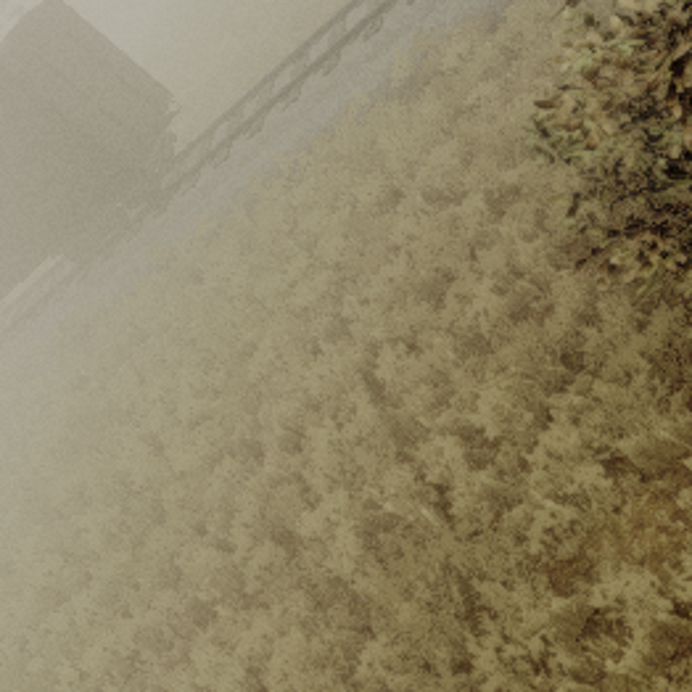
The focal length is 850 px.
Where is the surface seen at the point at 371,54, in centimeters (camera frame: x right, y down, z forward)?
(45, -513, 1463)

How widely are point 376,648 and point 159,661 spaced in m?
3.15

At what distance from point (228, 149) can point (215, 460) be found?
25.9 ft

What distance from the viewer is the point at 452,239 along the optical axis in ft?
32.3

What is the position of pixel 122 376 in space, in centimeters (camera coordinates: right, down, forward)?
(-372, 50, 1396)

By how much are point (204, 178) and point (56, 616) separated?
9.25 metres

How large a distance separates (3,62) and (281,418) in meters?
9.82

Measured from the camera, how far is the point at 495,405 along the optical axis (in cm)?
788

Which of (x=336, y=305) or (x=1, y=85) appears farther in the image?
(x=1, y=85)

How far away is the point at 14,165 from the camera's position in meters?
16.8

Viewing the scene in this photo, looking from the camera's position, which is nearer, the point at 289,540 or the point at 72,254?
the point at 289,540

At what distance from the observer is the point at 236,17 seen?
88.2 feet

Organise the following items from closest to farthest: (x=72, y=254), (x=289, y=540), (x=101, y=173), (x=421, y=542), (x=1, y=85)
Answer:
(x=421, y=542)
(x=289, y=540)
(x=1, y=85)
(x=101, y=173)
(x=72, y=254)

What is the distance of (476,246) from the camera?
32.8ft

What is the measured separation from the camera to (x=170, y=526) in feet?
34.4

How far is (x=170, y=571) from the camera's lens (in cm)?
1040

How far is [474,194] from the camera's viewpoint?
10.2m

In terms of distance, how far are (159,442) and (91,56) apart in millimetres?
9351

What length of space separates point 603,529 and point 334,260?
5.36 metres

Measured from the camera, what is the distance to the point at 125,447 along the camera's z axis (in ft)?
40.8

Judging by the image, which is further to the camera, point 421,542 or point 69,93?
point 69,93

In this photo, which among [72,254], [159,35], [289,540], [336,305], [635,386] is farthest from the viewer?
[159,35]

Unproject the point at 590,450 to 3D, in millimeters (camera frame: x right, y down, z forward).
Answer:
(1734, 689, 7225)
